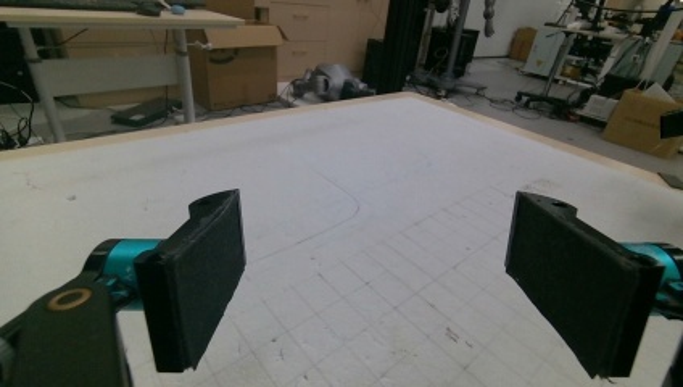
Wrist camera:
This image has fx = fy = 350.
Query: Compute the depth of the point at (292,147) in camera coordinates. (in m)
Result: Roughly 0.389 m
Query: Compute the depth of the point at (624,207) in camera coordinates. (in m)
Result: Roughly 0.357 m
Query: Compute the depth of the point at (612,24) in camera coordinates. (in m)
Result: Roughly 3.199 m
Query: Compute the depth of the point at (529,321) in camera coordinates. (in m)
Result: Roughly 0.209 m
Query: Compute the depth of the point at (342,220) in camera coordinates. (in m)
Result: Roughly 0.278 m
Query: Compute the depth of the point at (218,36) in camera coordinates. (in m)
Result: Roughly 2.048 m
